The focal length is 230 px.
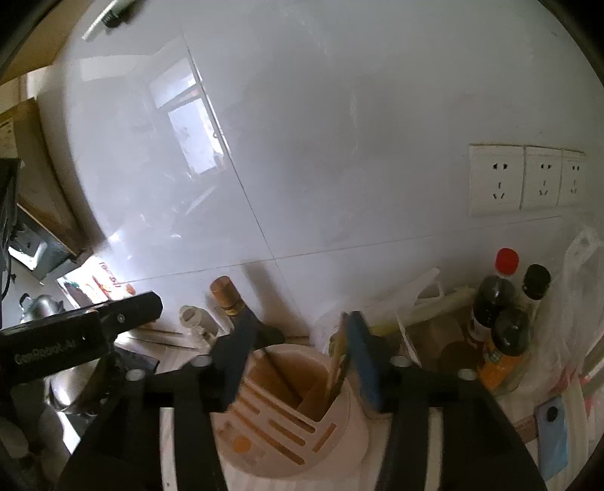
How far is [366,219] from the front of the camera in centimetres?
25.7

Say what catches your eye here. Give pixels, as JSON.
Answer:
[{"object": "wooden chopstick", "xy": [333, 373]}]

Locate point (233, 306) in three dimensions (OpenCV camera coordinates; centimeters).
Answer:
(-9.6, 6.9, 30.2)

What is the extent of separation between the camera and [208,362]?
7.5 cm

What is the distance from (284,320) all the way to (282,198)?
0.220m

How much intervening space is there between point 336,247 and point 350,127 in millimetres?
145

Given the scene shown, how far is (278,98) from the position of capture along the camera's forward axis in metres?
0.190

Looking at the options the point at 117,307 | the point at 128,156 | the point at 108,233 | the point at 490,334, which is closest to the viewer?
the point at 117,307

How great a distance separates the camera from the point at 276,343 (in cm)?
35.6

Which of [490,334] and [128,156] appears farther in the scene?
[128,156]

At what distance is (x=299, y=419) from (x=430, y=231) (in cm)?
24.5

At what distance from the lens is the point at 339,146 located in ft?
0.699

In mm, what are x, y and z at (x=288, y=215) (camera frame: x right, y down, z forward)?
(-17, -48, 270)

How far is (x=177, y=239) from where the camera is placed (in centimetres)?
32.1

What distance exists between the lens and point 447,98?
158 mm

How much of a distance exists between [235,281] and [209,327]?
0.097m

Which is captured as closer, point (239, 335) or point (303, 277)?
point (239, 335)

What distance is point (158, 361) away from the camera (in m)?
0.501
